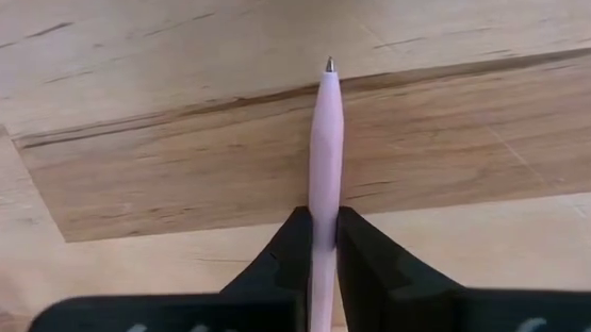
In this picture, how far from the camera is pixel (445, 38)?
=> The estimated depth of pixel (445, 38) from the camera is 86 mm.
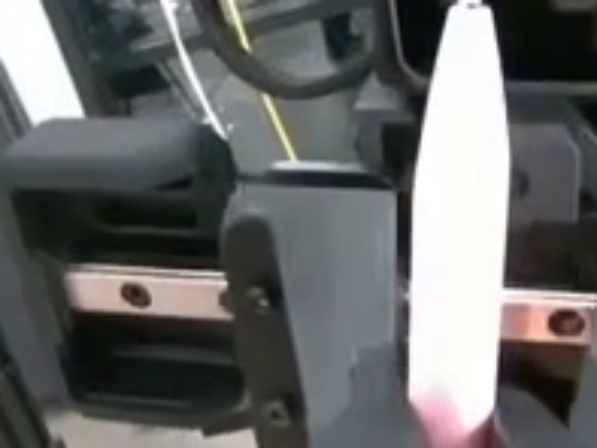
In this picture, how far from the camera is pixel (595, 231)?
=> The estimated depth of pixel (595, 231) from the camera is 153 mm.
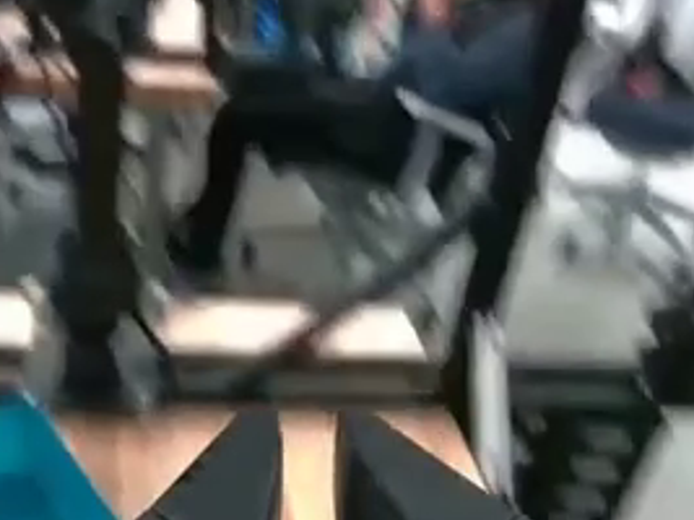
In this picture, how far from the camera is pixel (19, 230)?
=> The estimated depth of pixel (19, 230) from the camera is 2505 mm.
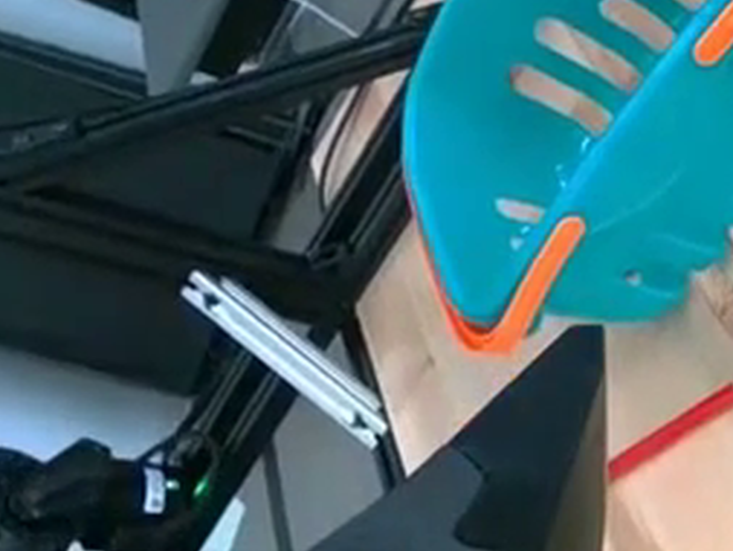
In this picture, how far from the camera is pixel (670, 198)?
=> The estimated depth of pixel (670, 198) from the camera is 316 mm.
